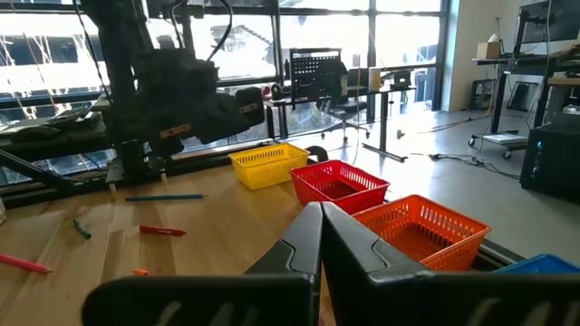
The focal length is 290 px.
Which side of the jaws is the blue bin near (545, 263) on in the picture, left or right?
right
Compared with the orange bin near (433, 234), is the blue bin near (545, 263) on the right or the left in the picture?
right
